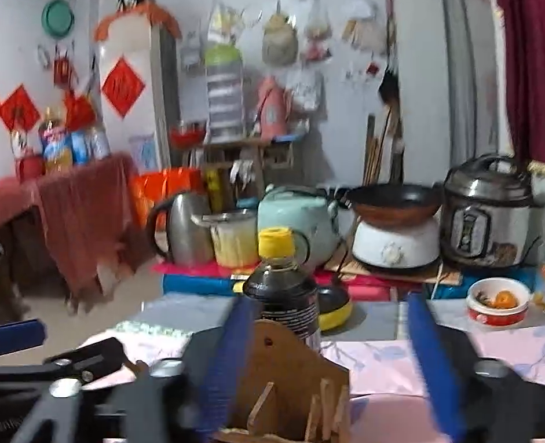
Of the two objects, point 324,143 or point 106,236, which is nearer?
point 106,236

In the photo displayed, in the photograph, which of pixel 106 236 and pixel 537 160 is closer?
pixel 537 160

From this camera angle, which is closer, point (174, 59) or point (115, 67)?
point (115, 67)

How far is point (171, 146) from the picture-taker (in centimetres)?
245.5

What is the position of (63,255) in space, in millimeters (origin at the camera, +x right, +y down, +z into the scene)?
(-1067, 177, 1575)

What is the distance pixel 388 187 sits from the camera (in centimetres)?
94.2

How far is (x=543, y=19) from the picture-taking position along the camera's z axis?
1.911ft

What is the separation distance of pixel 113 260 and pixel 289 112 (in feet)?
4.656

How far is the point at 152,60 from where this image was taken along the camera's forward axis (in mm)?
2181

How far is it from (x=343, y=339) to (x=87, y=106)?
2799mm

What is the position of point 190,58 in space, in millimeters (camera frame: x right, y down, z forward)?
(-645, -1189, 2402)

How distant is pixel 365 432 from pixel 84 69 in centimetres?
325.3

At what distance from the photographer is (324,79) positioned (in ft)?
7.335

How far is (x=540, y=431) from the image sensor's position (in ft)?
0.191

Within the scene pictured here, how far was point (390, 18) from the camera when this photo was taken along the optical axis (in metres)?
1.953

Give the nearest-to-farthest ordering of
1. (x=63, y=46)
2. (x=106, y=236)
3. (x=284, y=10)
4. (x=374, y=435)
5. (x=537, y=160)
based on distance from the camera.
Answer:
(x=374, y=435), (x=537, y=160), (x=106, y=236), (x=284, y=10), (x=63, y=46)

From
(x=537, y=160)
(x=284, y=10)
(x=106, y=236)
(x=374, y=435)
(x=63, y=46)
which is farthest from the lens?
(x=63, y=46)

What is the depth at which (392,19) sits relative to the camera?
1.959 meters

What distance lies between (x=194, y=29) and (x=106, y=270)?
1787 mm

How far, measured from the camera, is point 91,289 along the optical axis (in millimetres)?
1966

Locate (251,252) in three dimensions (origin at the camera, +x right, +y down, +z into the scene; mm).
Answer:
(-62, 87, 1018)

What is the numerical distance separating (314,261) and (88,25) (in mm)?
3014
